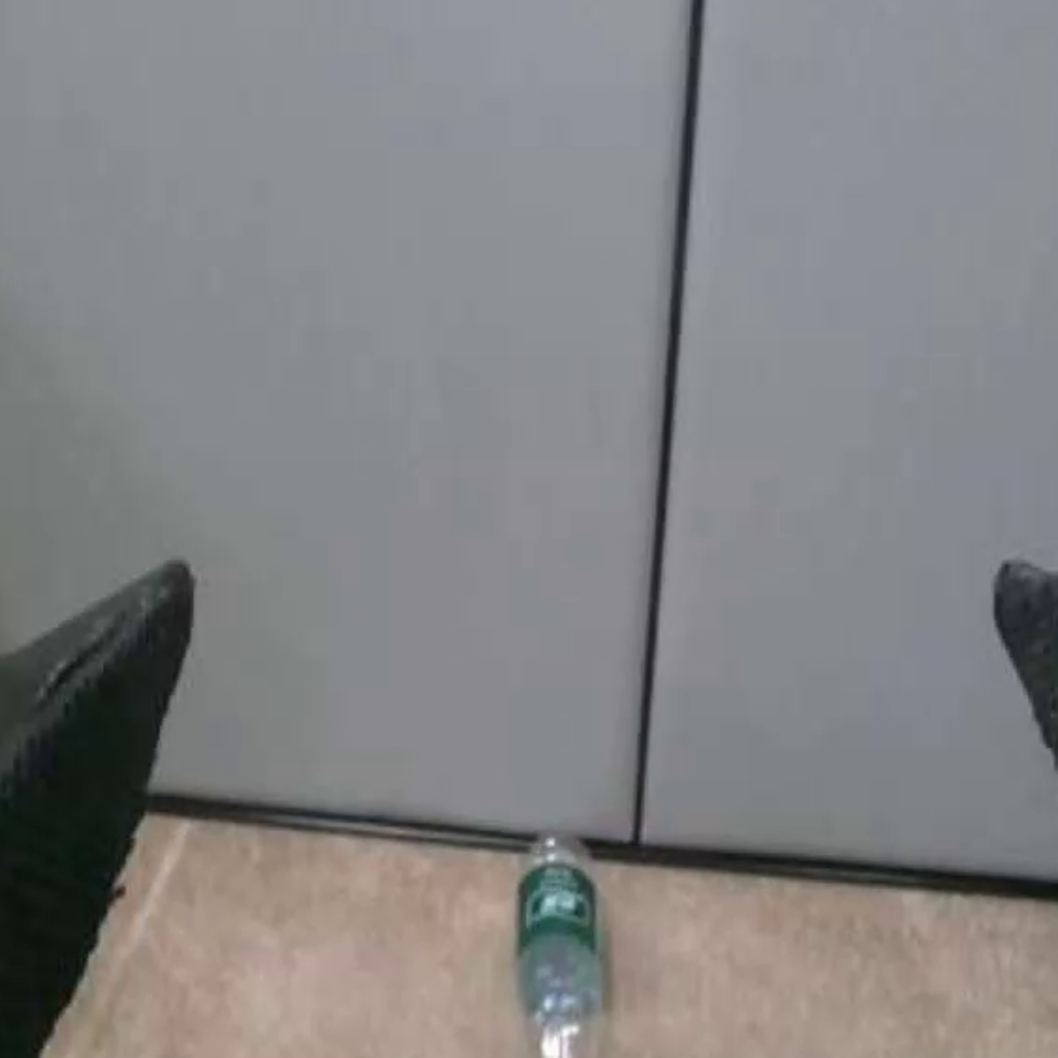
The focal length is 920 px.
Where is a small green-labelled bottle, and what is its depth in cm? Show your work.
Pixel: (557, 959)
Opposite edges: (520, 1001), (605, 995)
Size in the image = sqrt((605 - 520)^2 + (1001 - 995)^2) = 85 px
Real size: about 5.5 cm
Distance = focal length * real size / size in the image = 920 * 5.5 / 85 = 59.5 cm
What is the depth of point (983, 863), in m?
0.687
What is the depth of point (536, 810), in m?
0.720
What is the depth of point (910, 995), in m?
0.623
